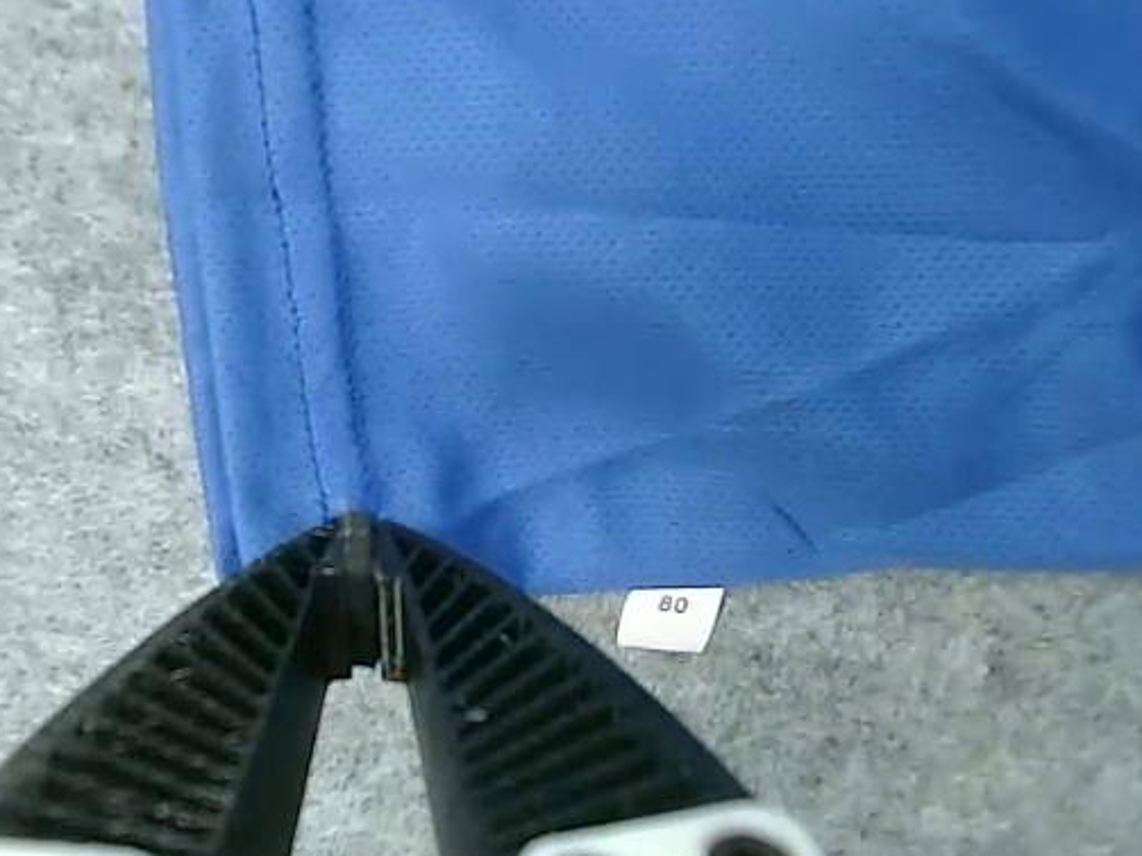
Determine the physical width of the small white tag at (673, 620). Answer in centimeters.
1.5 cm.
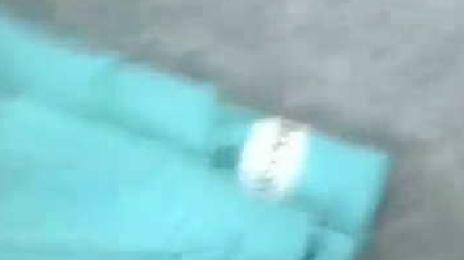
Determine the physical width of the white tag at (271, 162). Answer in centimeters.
1.3 cm.
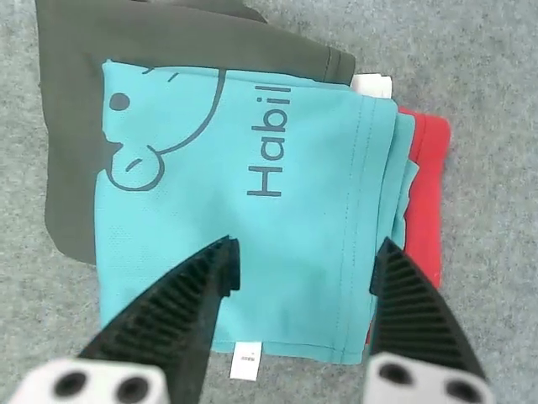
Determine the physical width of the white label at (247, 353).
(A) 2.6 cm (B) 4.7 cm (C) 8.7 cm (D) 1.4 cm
(D) 1.4 cm
